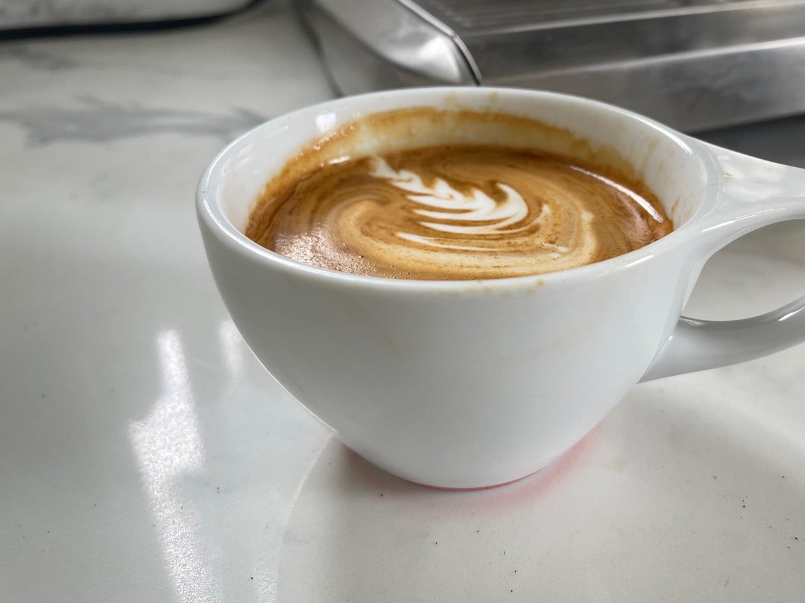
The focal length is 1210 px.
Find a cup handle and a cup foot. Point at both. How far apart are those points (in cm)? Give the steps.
Cup handle: pixel (783, 202), depth ~ 20.7 cm
Cup foot: pixel (476, 487), depth ~ 22.5 cm
Offset in the image plane ~ 7.5 cm
Depth offset = 22.5 - 20.7 = 1.8 cm
Straight-line distance = sqrt(offset in the image plane**2 + depth offset**2) = sqrt(7.5**2 + 1.8**2) = 7.7 cm
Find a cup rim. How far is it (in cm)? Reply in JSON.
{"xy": [449, 286], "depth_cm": 18.7}
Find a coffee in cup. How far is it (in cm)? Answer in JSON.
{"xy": [454, 201], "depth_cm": 25.6}
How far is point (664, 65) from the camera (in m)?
0.33
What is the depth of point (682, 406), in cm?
25.1
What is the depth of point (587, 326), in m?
0.20
